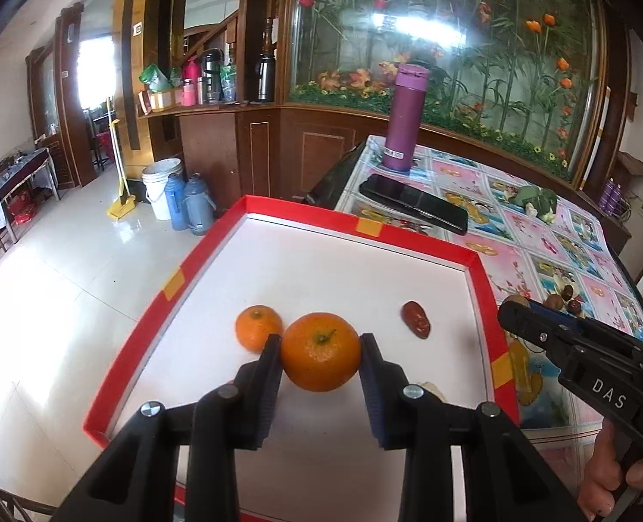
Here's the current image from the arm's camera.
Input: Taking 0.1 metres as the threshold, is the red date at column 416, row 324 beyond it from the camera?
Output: Yep
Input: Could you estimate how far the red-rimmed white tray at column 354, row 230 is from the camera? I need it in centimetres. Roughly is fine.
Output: 27
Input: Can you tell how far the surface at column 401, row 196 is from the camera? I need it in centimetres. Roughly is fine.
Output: 37
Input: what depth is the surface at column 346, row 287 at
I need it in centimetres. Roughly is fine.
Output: 23
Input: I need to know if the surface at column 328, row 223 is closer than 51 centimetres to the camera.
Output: Yep
